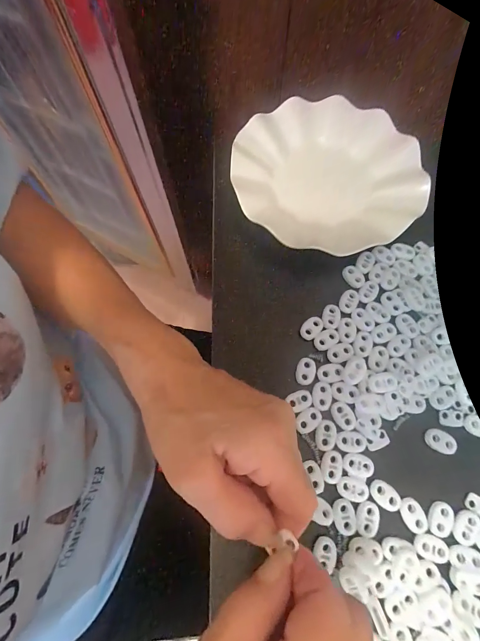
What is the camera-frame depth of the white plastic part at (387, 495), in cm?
22.5
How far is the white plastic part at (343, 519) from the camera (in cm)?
21.9
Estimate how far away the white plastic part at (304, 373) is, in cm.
25.3
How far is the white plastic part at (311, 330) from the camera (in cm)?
26.8
